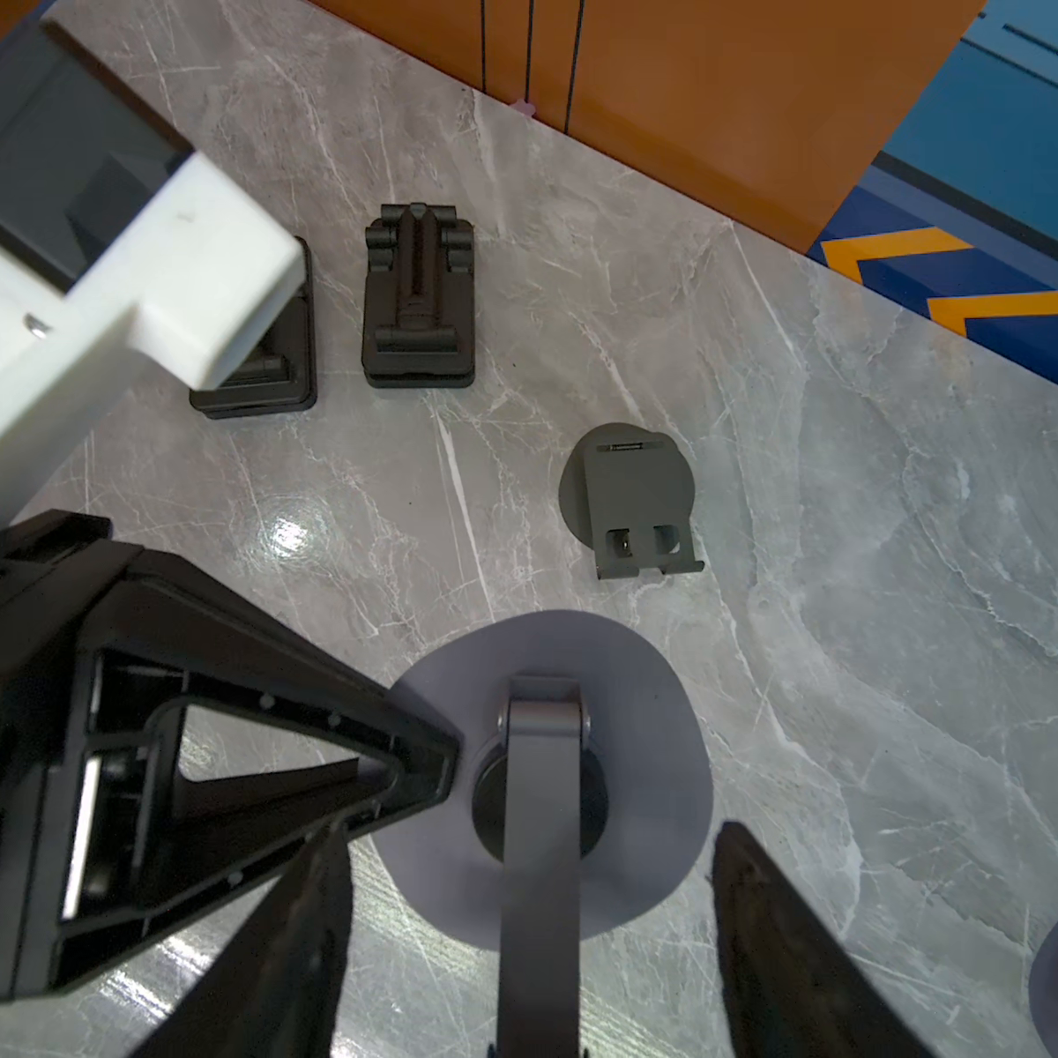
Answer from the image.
To fit around the smooth grey phone stand at (627, 482), the fingers should spread 8.1 cm.
The smooth grey phone stand at (627, 482) sits 35.6 cm from the camera.
